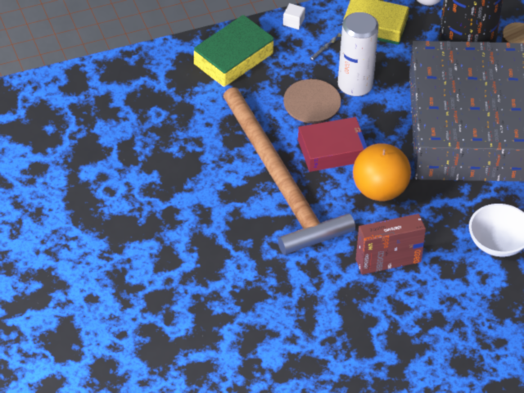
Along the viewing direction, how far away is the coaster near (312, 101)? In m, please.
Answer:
about 3.66 m
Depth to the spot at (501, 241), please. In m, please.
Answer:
about 3.49 m
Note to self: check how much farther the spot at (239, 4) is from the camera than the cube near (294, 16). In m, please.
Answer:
about 1.35 m
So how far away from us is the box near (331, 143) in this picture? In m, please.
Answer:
about 3.57 m
